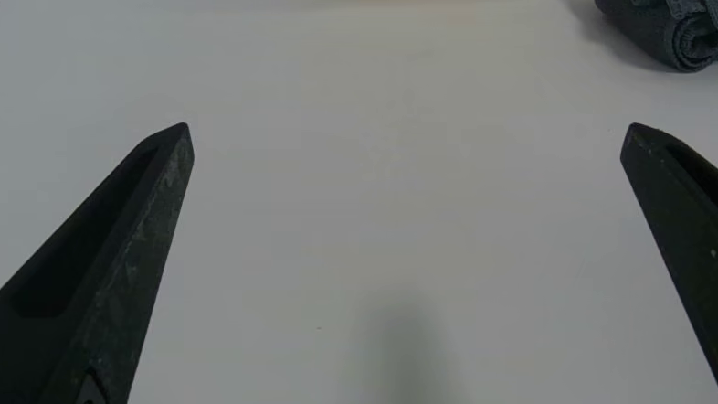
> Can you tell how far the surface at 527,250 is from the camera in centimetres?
Approx. 22.6 centimeters.
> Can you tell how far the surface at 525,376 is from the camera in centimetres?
Approx. 19.2 centimeters.
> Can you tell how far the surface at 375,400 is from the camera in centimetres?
Approx. 18.8 centimeters.
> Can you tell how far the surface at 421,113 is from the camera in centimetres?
Approx. 28.6 centimeters.
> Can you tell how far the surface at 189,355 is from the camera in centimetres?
Approx. 20.0 centimeters.
